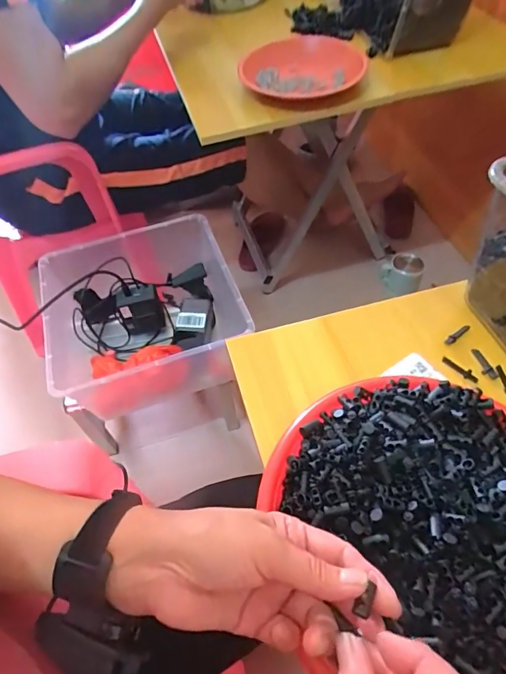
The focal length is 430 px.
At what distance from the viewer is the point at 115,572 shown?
0.778ft

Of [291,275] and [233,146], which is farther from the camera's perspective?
[291,275]

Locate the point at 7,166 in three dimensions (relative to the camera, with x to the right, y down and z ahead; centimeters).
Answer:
(-37.9, -26.4, 66.8)

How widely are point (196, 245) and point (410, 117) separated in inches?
34.11

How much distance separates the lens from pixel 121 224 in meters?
0.864

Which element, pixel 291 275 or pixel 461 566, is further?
pixel 291 275

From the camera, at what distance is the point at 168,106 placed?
40.36 inches

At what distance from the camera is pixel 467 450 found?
1.108 feet

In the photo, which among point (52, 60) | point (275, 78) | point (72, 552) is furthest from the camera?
point (275, 78)

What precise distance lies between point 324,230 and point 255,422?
2.689 ft

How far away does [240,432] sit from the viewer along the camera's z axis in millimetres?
934

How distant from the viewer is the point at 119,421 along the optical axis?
94.8 cm

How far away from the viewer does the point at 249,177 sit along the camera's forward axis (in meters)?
1.315

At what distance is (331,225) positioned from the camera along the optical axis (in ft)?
3.888

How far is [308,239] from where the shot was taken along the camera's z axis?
122.6 cm

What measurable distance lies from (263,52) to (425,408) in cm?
66.6

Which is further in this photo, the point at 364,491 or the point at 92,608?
the point at 364,491

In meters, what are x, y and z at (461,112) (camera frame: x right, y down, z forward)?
(0.602, -0.648, 1.247)

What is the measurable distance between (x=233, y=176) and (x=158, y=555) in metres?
0.838

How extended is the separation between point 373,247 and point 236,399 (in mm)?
695

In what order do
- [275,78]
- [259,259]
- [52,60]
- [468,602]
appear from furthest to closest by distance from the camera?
[259,259] → [275,78] → [52,60] → [468,602]

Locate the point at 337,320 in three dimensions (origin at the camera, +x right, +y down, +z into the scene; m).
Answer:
(0.089, -0.018, 0.456)

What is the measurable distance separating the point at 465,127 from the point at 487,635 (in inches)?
54.60
